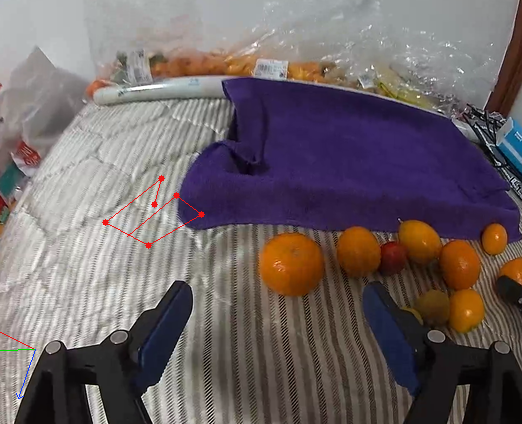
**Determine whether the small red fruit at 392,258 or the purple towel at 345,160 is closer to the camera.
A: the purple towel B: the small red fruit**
B

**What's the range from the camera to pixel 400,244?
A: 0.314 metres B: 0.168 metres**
B

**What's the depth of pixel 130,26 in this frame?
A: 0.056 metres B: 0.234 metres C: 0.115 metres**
B

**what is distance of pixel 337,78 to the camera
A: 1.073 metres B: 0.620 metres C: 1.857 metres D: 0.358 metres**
D

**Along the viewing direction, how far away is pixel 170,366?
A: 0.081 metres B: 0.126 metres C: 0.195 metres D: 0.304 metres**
B

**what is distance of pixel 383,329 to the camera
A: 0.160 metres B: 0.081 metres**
B

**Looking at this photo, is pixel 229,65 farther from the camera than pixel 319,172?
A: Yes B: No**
A

